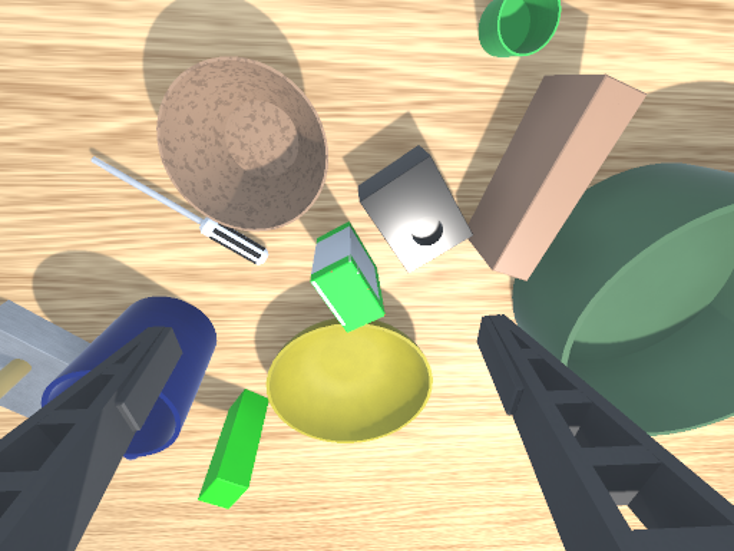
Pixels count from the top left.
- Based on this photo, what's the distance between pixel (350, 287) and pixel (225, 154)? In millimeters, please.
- 130 mm
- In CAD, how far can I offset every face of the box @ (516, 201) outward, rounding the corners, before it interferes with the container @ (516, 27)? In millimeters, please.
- 25 mm
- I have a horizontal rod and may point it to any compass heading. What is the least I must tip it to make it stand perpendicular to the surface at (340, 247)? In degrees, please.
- 0 deg
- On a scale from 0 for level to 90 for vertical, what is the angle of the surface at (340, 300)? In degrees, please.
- 0 deg
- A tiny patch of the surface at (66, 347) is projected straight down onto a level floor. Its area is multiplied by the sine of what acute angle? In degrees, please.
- 0 deg
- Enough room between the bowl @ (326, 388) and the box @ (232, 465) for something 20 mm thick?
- yes
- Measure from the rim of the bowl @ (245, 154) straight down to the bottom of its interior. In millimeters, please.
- 50 mm
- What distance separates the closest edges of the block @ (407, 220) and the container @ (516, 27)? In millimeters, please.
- 70 mm
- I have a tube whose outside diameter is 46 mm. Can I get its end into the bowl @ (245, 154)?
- yes
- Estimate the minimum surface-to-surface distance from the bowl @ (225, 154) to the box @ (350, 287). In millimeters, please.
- 34 mm
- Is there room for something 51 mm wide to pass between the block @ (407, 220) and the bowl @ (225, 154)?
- no
